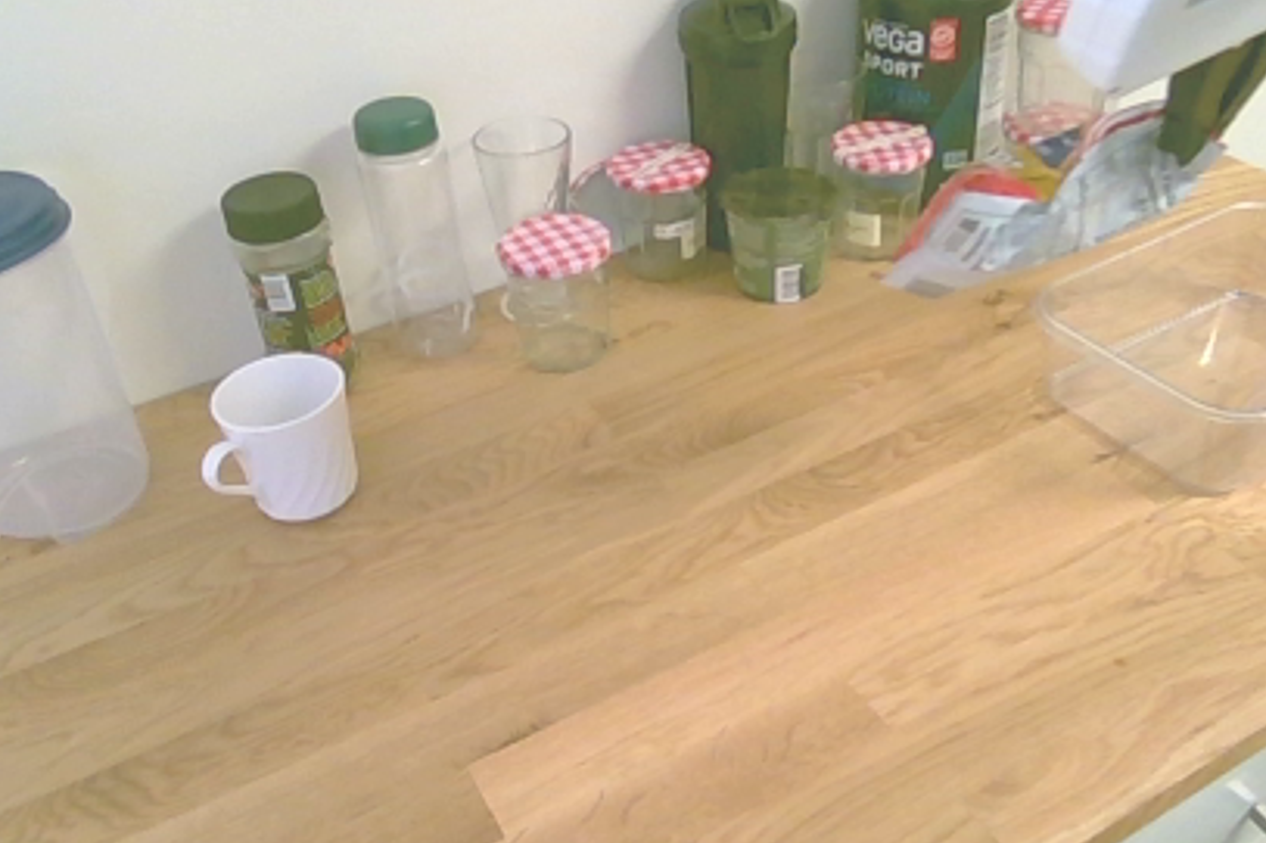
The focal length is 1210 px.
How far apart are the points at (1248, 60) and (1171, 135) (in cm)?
6.6
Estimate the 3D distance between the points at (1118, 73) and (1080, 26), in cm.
2.6
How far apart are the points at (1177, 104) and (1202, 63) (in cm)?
3.7
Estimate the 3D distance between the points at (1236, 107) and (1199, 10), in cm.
12.0
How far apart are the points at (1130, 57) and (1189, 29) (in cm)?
2.9
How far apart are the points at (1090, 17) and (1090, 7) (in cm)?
0.4
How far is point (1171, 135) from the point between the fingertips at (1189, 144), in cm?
1.2
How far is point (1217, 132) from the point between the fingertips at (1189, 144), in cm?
2.2
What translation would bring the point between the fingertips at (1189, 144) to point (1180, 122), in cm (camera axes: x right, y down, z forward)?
-1.2, -0.7, -1.7
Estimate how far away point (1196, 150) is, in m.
0.603
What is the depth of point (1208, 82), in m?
0.563
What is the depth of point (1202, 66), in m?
0.562
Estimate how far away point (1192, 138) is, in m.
0.599
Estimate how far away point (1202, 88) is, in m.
0.570
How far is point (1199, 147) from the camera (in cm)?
60.1
